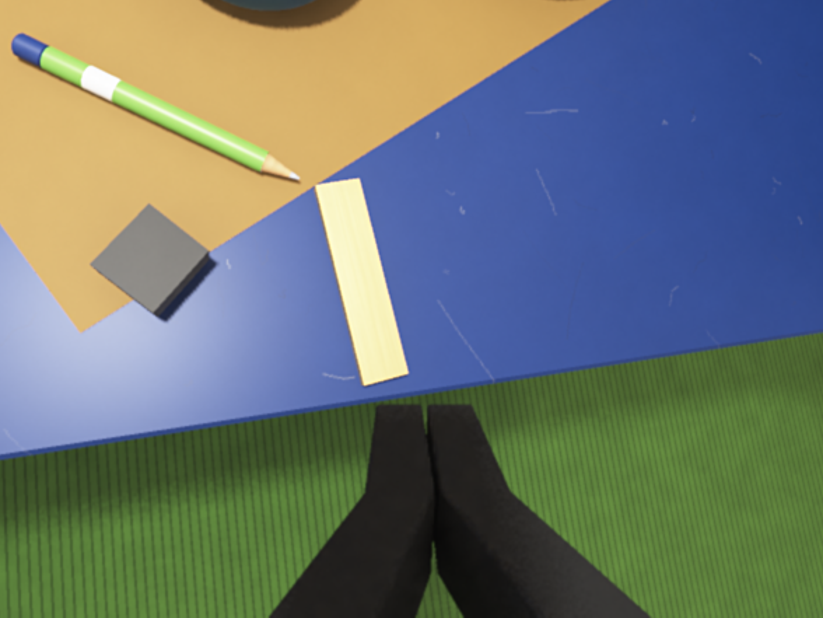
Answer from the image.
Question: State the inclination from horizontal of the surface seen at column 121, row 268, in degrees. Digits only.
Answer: 0

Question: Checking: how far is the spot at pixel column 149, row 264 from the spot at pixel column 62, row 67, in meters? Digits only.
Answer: 0.09

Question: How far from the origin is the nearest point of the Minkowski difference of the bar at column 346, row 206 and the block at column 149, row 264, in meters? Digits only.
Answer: 0.05

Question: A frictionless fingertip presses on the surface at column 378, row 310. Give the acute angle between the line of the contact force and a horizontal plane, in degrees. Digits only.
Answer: 90

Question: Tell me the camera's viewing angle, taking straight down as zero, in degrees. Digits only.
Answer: 20

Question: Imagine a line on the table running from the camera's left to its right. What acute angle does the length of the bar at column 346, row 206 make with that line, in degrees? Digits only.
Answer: 75

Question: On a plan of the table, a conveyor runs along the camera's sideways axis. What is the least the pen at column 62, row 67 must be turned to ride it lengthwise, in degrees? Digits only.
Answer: 21

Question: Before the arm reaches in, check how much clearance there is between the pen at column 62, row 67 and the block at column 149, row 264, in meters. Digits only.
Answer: 0.03

